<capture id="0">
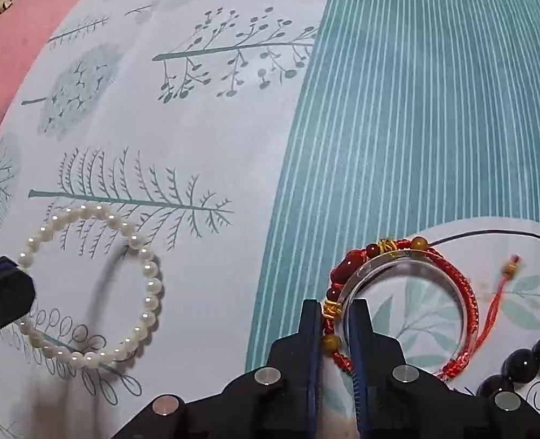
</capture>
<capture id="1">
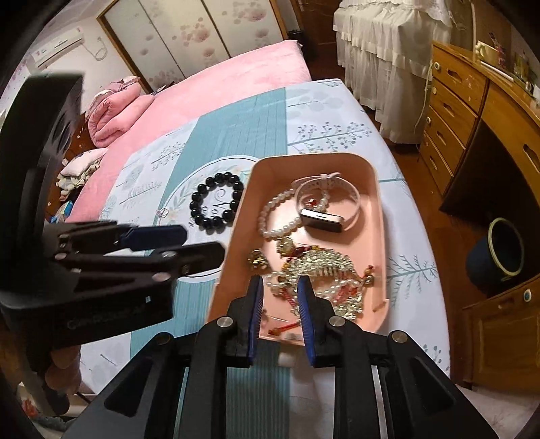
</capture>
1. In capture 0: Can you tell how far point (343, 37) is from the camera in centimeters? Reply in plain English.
17.1 cm.
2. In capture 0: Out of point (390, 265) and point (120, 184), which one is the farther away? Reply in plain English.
Point (120, 184) is further.
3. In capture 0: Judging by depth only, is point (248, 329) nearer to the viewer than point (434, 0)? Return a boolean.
true
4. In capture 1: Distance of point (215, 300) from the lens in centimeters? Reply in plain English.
Point (215, 300) sits about 16.0 cm away.
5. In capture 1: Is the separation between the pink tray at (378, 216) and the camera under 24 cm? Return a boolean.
true
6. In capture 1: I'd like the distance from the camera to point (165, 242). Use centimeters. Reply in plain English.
Roughly 14.9 cm from the viewpoint.
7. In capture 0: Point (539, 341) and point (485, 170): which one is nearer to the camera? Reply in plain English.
Going with point (539, 341).
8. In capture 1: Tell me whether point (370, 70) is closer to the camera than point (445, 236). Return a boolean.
false
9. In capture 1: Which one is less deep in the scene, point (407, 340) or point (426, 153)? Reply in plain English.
Point (407, 340) sits closer.
